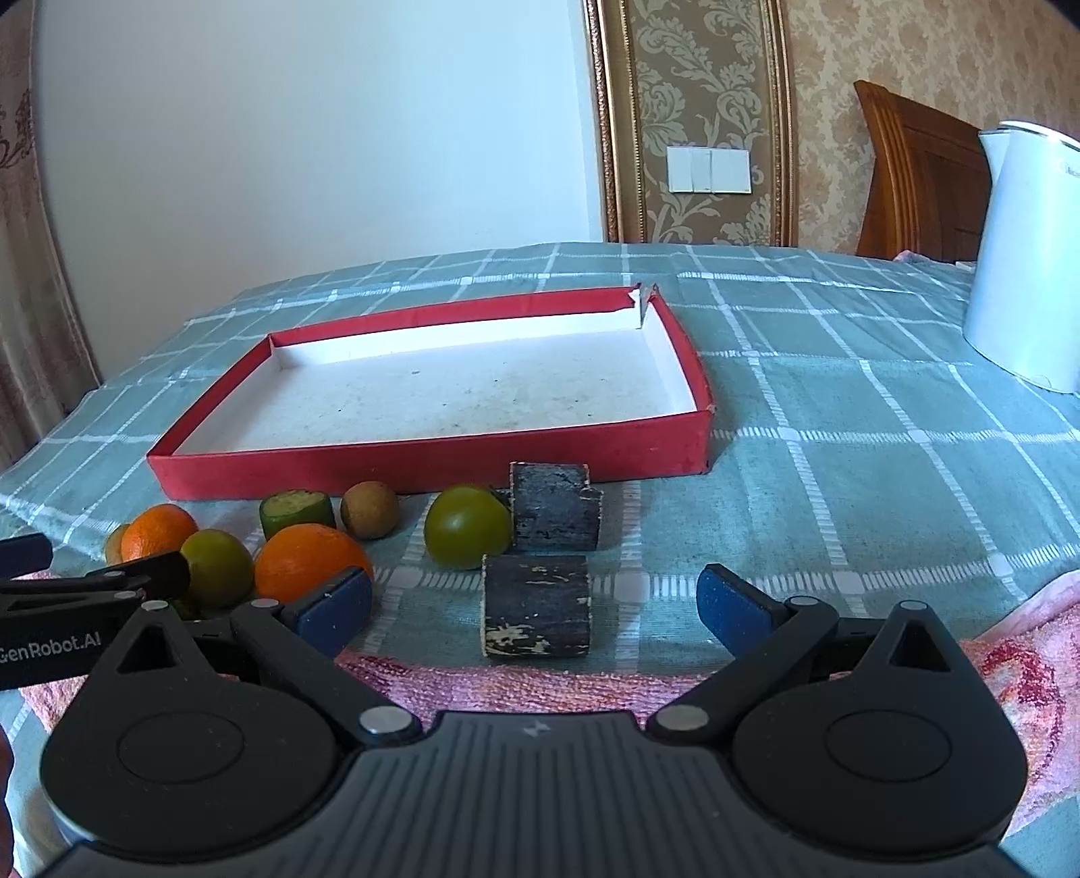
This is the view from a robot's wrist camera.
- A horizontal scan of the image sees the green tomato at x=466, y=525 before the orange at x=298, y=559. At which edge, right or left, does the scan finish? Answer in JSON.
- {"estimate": "left"}
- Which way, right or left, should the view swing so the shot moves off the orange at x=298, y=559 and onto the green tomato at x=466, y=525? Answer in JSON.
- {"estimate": "right"}
